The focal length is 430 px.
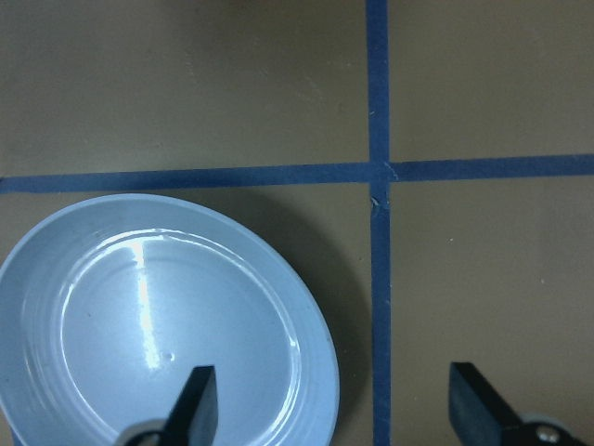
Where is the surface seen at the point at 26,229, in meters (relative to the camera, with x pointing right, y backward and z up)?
(-0.159, -0.251, -0.003)

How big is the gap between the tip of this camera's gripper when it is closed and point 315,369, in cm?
6.9

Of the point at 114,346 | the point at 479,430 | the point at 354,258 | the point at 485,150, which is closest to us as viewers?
the point at 479,430

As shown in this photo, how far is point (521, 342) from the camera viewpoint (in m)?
0.222

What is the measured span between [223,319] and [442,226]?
0.417ft

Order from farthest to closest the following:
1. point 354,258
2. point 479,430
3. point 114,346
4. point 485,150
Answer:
1. point 114,346
2. point 354,258
3. point 485,150
4. point 479,430

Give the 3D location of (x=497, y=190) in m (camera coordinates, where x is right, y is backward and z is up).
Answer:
(0.097, -0.209, 0.016)

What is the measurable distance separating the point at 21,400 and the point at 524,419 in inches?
11.28

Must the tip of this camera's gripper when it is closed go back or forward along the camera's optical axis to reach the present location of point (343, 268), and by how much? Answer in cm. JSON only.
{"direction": "forward", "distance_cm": 6.7}

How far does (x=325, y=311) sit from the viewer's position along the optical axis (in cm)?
23.4

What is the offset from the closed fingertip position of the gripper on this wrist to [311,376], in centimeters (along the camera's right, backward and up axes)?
(-0.5, -6.9, -2.3)

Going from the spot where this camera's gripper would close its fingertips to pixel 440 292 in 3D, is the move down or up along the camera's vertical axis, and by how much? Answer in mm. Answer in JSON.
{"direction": "up", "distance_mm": 23}

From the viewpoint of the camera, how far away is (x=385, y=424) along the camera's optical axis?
0.243 m

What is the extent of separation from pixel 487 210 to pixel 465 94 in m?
0.057

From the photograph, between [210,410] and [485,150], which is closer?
[210,410]

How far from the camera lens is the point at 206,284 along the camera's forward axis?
0.776ft

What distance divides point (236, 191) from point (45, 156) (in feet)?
0.360

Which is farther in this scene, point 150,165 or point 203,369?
point 150,165

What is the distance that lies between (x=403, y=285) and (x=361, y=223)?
40mm

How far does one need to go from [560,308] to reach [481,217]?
6.1 cm

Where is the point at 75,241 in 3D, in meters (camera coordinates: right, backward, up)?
(-0.120, -0.233, -0.009)

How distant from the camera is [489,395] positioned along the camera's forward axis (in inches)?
4.87

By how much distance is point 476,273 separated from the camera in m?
0.218

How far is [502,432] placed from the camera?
11.1 cm

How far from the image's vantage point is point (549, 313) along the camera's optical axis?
0.217 metres

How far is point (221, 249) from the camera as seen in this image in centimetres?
22.7
